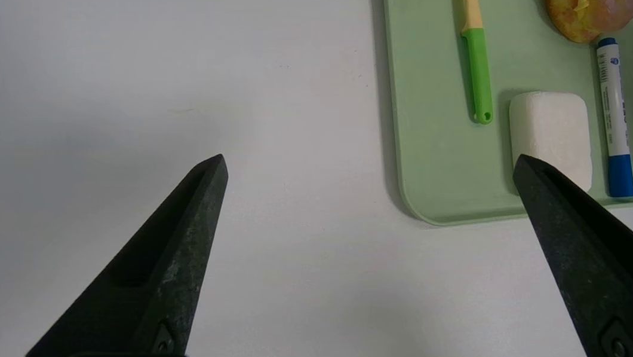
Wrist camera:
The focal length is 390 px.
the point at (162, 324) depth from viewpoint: 7.8 centimetres
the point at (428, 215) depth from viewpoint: 29.7 centimetres
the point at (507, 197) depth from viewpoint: 31.4 centimetres
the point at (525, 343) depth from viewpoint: 31.3 centimetres
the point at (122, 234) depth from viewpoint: 25.4 centimetres
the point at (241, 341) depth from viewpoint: 26.5 centimetres
